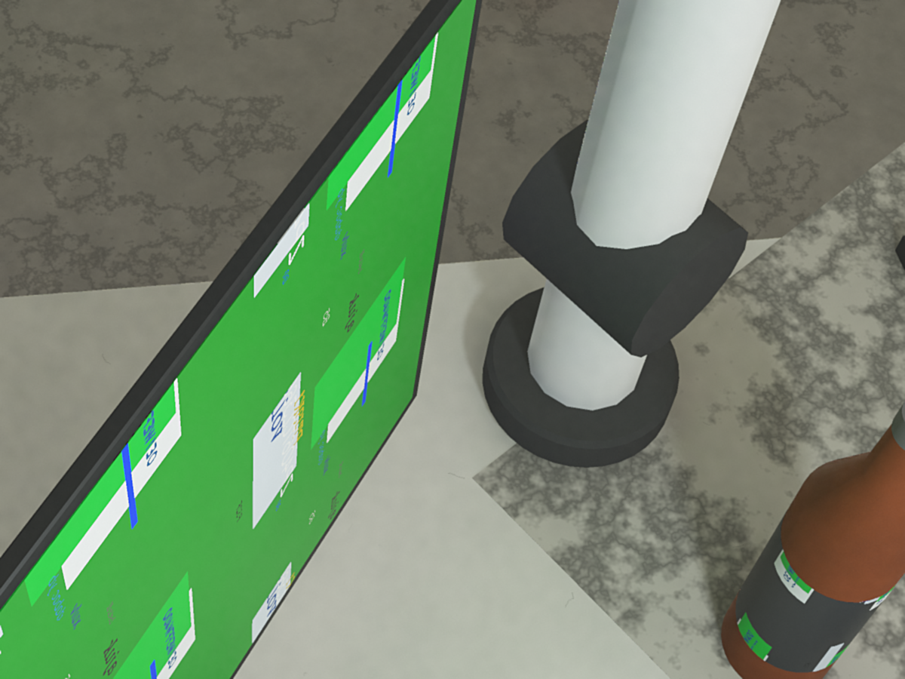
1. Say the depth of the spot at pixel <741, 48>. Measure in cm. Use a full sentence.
The distance from the camera to the spot at pixel <741, 48> is 86.0 centimeters.
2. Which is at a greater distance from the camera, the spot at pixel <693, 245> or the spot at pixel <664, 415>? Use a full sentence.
Of the spot at pixel <693, 245> and the spot at pixel <664, 415>, the one sitting further away is the spot at pixel <664, 415>.
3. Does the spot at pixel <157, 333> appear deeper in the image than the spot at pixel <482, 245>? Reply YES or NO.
NO
